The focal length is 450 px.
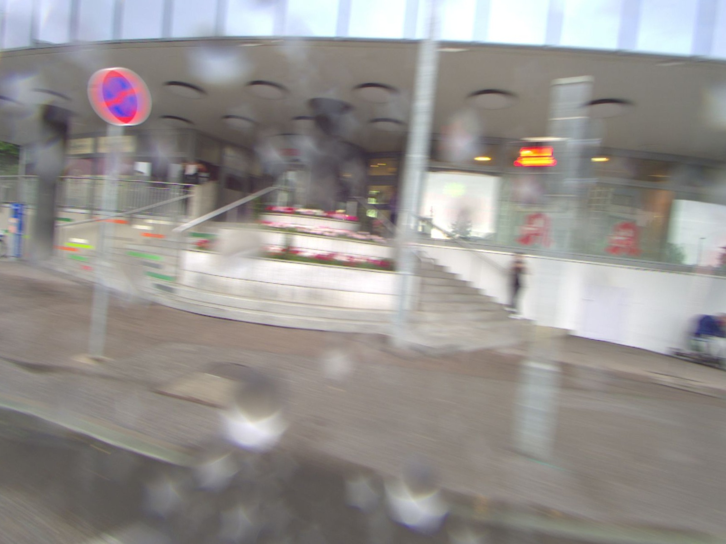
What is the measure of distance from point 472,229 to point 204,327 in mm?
8278

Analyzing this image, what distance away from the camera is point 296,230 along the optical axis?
30.8 ft

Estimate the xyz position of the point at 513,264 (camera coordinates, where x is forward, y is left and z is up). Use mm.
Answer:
(12389, -4122, 179)

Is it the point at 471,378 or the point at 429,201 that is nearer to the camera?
the point at 471,378

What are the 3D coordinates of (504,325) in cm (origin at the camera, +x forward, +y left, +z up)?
(1126, -355, -130)

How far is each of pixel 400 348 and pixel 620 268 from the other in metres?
8.63

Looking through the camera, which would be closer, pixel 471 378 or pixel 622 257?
pixel 471 378

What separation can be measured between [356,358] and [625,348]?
29.4ft

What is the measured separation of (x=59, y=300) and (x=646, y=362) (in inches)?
478

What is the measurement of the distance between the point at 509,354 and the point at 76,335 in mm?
7231

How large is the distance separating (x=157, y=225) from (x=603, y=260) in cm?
1288

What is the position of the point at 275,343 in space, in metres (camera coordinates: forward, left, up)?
(6.72, 1.32, -1.05)

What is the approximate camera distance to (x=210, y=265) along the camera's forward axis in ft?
28.9

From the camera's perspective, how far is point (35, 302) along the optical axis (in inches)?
311

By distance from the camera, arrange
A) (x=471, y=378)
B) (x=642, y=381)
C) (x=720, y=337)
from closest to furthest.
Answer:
1. (x=471, y=378)
2. (x=642, y=381)
3. (x=720, y=337)

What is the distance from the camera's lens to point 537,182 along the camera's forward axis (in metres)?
3.90

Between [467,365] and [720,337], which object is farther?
[720,337]

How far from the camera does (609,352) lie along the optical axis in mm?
10538

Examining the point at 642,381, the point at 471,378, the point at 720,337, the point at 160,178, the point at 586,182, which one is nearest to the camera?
the point at 586,182

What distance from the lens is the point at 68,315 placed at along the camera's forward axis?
23.0 feet

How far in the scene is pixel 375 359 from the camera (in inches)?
263

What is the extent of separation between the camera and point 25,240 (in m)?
15.6

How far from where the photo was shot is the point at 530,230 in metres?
12.8
